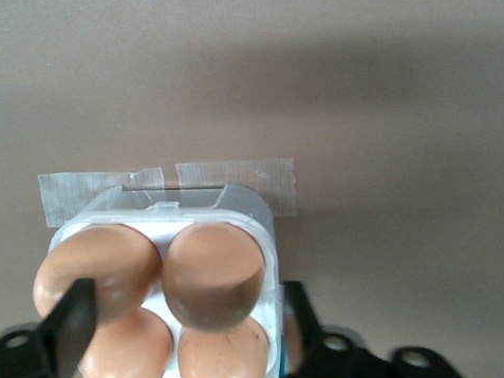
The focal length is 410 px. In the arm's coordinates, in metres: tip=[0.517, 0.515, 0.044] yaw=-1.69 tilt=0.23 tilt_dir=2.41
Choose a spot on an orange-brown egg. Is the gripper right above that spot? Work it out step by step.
Orange-brown egg: pixel (213, 262)
Where the gripper would land: (191, 297)
Error right in the image: about 0.010 m
Error up in the image: about 0.018 m
Image right, in the arm's axes = (cos(yaw), sin(yaw)) = (cos(-1.69), sin(-1.69)) = (-0.119, -0.993)
Image up, in the arm's axes = (-sin(yaw), cos(yaw)) = (0.993, -0.119)
Move = error right * image right + error up * image up = 0.010 * (-0.119, -0.993) + 0.018 * (0.993, -0.119) = (0.017, -0.012) m
Goal = tip + move = (0.517, 0.515) + (0.017, -0.012) = (0.534, 0.503) m
Length of the move = sqrt(0.017^2 + (-0.012)^2) = 0.021 m
Lined up (within 0.02 m)? 0.021 >= 0.02, so no
